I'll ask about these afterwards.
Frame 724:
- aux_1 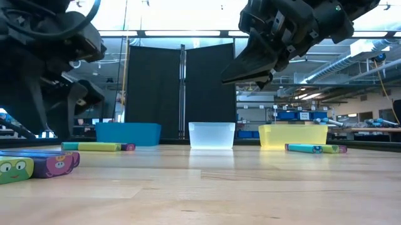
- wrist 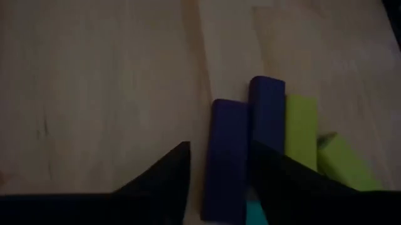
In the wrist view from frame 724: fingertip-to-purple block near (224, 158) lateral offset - Right: 0.4 cm.
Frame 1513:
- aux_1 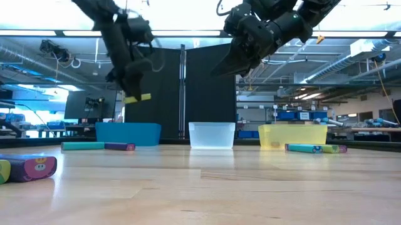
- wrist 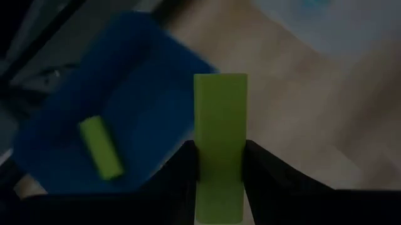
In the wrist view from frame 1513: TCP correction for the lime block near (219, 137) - Left: 0.2 cm and up: 1.5 cm.
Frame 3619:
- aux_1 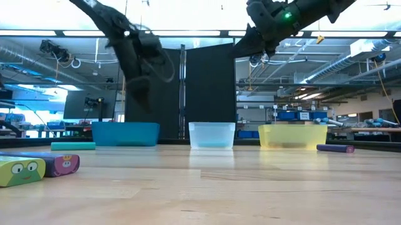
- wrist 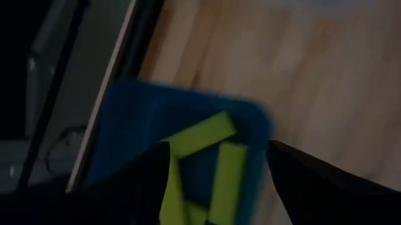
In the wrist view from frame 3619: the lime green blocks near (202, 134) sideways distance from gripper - Left: 1.0 cm.
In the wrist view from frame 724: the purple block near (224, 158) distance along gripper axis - 1.5 cm.
